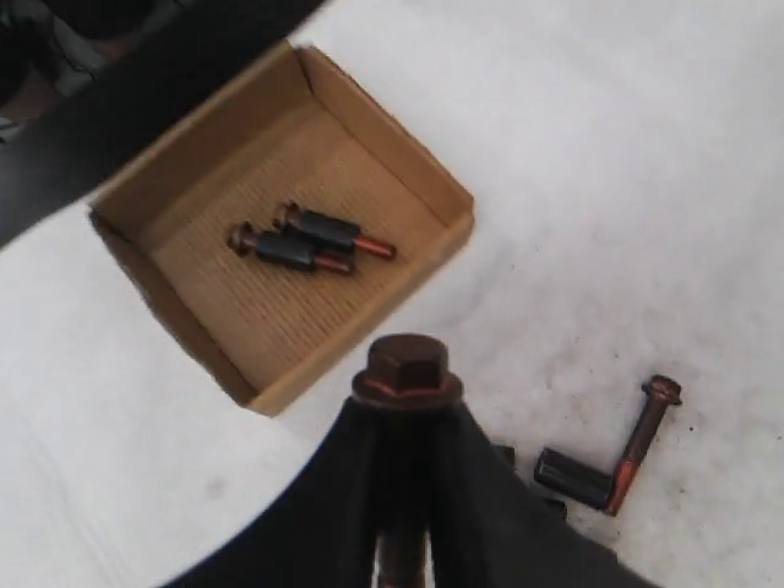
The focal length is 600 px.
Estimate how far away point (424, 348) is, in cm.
10.4
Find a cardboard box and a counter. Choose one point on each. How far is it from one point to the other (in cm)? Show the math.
Cardboard box: pixel (245, 322), depth ≈ 35.0 cm
Counter: pixel (638, 148), depth ≈ 36.7 cm
Difference in the image plane ≈ 25.5 cm
Depth difference = 36.7 - 35.0 = 1.7 cm
Straight-line distance = √(difference in the image plane² + depth difference²) = √(25.5² + 1.7²) = 25.6 cm
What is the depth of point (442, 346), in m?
0.106
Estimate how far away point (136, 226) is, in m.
0.368
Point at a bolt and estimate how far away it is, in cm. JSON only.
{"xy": [407, 373], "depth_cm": 10.1}
